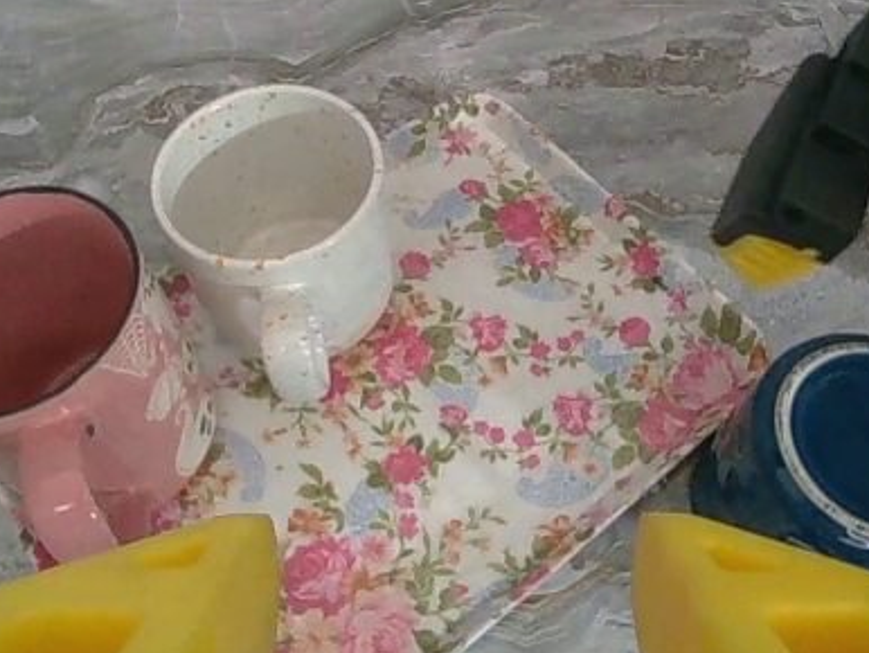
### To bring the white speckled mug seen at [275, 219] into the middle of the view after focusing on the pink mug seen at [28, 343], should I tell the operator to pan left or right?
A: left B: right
B

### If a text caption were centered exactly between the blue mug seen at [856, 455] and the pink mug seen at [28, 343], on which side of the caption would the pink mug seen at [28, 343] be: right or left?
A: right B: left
B

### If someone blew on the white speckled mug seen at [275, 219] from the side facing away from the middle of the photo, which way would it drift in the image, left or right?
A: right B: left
A

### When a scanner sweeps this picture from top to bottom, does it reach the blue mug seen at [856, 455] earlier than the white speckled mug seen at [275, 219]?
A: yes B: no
B

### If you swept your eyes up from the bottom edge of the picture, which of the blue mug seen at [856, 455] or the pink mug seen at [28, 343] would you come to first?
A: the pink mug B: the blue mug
B

